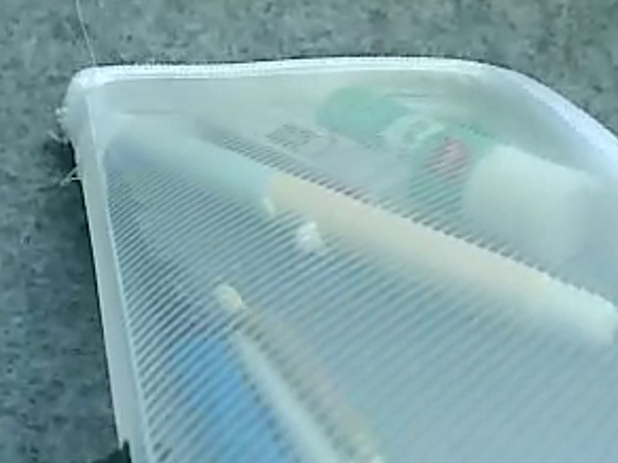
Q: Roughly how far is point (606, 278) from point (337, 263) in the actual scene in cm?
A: Roughly 6 cm
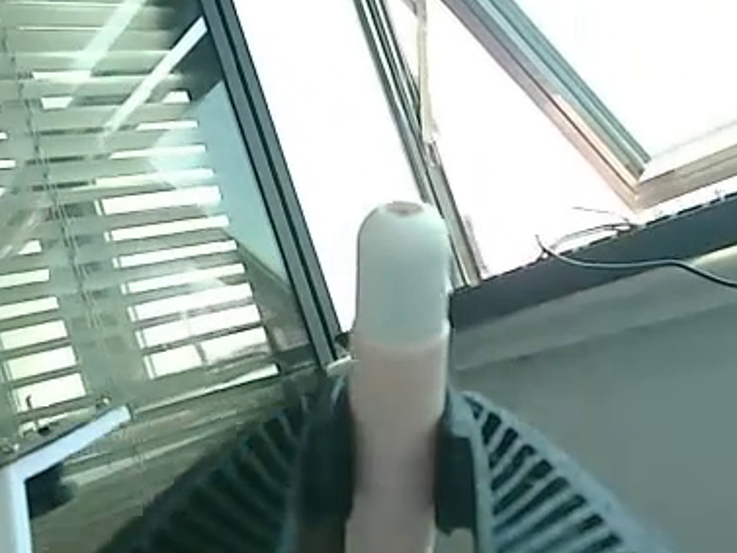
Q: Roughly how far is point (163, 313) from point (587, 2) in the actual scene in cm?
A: Roughly 46 cm
